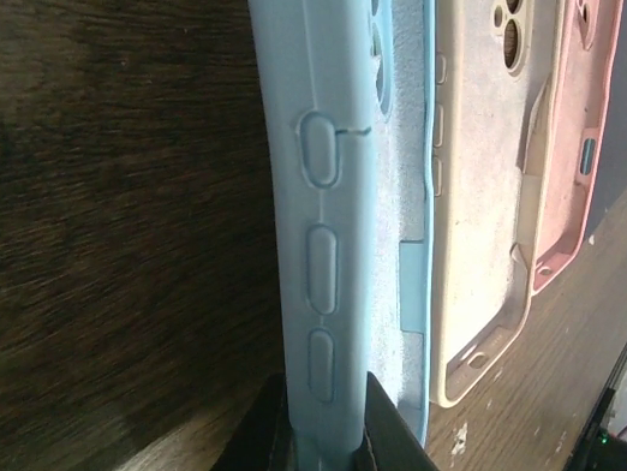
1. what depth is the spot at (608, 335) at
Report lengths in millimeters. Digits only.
527
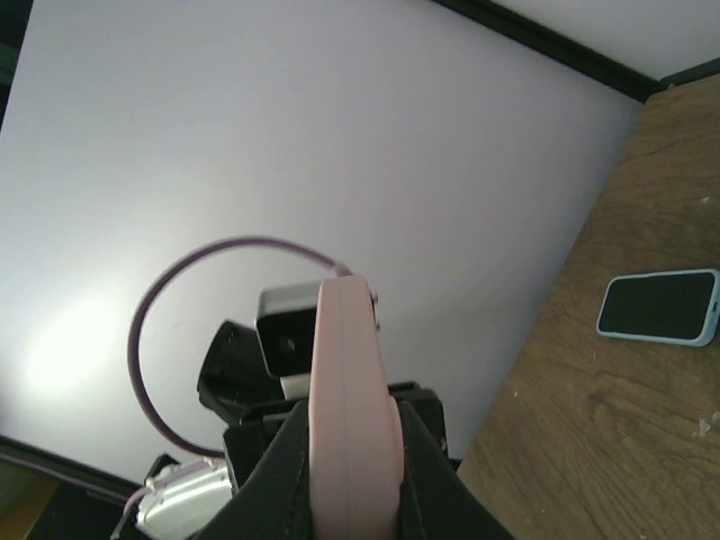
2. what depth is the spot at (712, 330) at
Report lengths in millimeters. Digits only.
400
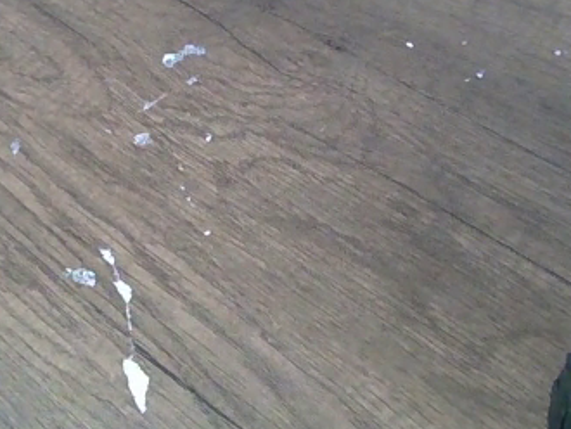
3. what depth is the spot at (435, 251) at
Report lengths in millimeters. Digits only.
262
